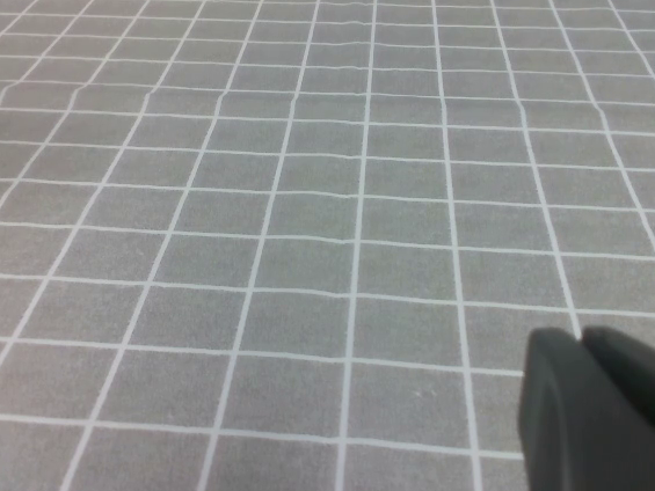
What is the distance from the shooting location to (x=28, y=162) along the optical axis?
397 millimetres

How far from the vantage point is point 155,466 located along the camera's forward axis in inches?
9.54

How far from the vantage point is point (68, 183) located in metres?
0.380

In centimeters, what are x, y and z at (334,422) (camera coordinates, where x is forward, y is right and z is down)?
(25.6, 0.3, 6.5)

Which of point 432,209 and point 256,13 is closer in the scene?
point 432,209

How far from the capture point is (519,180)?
14.78 inches

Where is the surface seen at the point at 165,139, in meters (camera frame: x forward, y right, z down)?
(0.412, -0.096, -0.063)

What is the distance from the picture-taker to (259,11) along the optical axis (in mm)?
551

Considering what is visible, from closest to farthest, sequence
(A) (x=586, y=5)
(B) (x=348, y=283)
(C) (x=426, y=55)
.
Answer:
(B) (x=348, y=283), (C) (x=426, y=55), (A) (x=586, y=5)

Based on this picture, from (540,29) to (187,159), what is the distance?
0.284m

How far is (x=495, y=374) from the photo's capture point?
0.273 metres

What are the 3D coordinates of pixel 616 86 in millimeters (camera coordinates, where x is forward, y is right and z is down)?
(451, 181, -100)

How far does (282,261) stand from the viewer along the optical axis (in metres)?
0.328

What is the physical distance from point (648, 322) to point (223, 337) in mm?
174

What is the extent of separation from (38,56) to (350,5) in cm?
23.8

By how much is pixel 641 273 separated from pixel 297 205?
0.164 metres

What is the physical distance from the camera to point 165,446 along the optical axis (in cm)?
24.9

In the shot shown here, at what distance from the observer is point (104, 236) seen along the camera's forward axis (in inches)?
13.56

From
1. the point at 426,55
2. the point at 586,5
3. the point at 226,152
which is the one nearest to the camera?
the point at 226,152

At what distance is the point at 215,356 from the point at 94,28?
1.162 ft

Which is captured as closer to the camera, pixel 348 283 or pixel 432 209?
pixel 348 283

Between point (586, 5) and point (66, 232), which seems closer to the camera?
point (66, 232)

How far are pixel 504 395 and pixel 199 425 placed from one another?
0.373 feet
